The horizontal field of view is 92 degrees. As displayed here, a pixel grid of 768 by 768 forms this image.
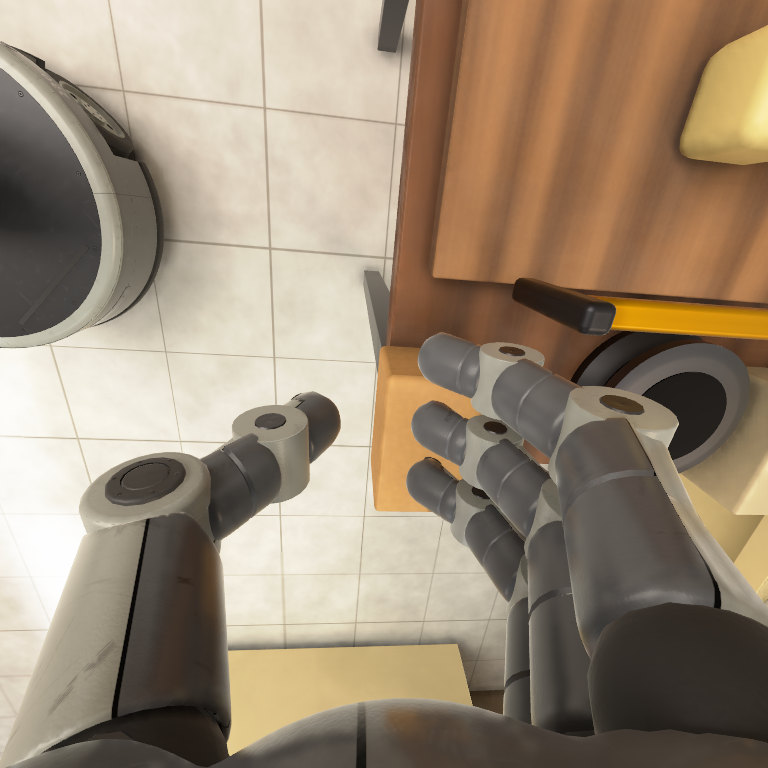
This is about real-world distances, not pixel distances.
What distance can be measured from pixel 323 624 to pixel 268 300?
1.473 m

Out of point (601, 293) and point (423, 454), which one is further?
point (601, 293)

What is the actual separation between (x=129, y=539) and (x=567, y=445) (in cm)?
9.7

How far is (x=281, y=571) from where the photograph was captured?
151.5cm

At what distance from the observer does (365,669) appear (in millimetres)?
1593

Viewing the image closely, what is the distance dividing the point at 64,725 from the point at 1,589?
215.4 centimetres

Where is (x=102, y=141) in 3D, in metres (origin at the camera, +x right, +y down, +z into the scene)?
(-0.560, -0.482, 0.727)

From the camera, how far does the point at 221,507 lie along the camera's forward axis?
10.1 cm

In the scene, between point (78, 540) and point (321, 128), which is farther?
point (78, 540)

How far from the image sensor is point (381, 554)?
152.0 centimetres

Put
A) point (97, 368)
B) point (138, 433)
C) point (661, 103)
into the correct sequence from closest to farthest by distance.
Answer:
point (661, 103) < point (97, 368) < point (138, 433)

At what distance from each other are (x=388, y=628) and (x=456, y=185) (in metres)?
1.969

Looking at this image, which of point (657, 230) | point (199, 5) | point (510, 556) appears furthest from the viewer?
point (199, 5)

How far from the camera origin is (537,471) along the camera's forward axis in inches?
4.47

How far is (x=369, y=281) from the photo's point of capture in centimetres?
86.0

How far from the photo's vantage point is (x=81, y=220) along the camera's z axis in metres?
0.724

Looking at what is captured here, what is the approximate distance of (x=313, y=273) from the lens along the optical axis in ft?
3.438

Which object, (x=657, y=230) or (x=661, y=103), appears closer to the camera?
(x=661, y=103)

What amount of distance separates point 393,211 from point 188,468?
102.8cm

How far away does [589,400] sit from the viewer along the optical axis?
90 millimetres

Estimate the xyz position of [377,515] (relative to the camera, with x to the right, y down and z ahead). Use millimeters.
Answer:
(-25, 515, 1433)

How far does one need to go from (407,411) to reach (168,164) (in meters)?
1.057

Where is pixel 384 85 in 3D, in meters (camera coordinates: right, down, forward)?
(0.001, -0.722, 0.885)
